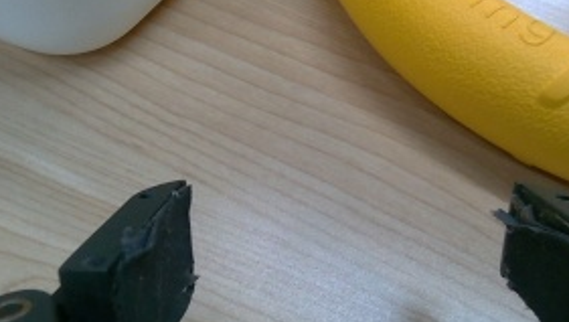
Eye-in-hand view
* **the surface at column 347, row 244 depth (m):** 0.138
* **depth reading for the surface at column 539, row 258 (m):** 0.080
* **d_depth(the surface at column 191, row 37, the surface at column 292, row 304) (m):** 0.059
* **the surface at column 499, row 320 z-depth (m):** 0.124
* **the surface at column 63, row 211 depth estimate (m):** 0.146
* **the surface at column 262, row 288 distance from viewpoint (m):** 0.131
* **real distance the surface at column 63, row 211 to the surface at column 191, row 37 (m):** 0.086
